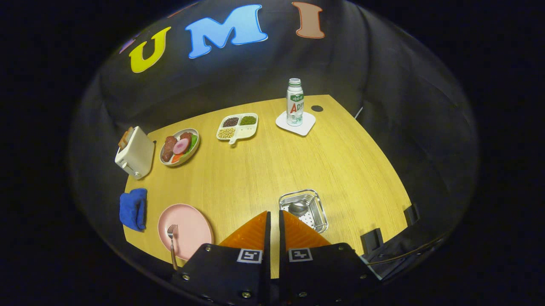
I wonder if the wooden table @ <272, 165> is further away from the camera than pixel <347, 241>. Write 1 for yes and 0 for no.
1

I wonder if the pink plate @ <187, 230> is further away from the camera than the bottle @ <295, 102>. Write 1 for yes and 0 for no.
0

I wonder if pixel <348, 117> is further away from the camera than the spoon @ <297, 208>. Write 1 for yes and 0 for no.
1

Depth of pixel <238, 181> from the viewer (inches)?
14.9

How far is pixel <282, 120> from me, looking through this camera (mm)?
543

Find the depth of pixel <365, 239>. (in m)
0.211

